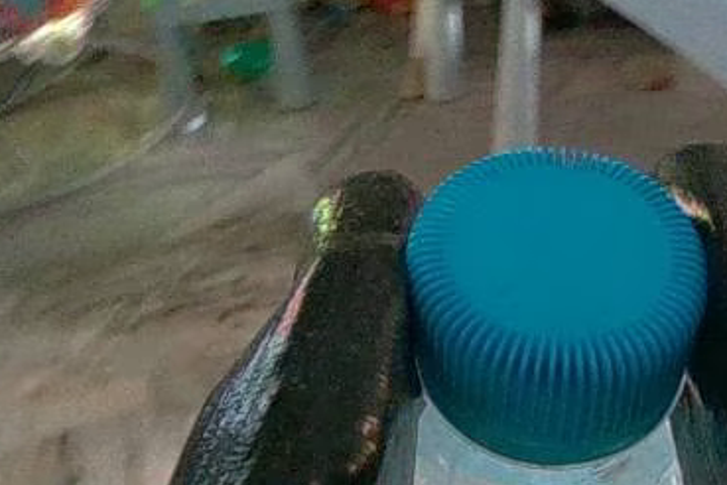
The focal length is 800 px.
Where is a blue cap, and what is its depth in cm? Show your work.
Position in the image: (554, 263)
Opposite edges: (555, 150), (555, 464)
Apparent span = 464 − 150 = 314 px
True span ≈ 3.3 cm
Depth = focal length × true span / apparent span = 800 × 3.3 / 314 = 8.4 cm
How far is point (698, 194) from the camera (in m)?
0.086
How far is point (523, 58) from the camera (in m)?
1.262
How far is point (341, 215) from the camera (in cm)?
8.5
